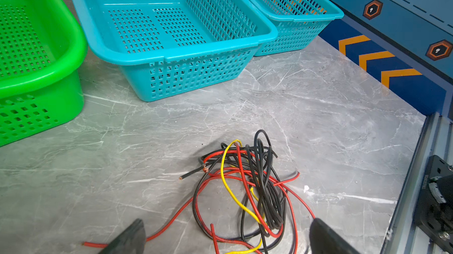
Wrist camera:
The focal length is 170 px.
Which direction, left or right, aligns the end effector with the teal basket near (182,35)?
Left, no doubt.
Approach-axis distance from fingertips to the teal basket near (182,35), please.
37.2 cm along the approach axis.
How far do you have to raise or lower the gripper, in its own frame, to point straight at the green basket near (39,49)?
Move the gripper 7.7 cm up.
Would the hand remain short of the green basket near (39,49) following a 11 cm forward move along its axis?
yes
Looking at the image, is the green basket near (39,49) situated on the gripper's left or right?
My answer: left.
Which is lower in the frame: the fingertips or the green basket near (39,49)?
The fingertips are lower in the frame.
